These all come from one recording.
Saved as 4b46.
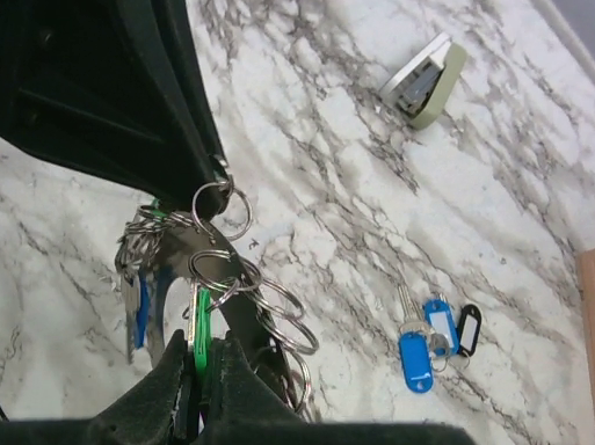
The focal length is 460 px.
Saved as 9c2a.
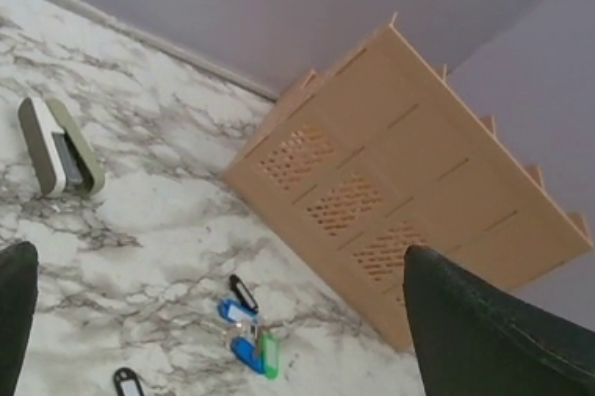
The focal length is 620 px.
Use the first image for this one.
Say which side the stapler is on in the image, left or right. Right
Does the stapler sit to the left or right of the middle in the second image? Left
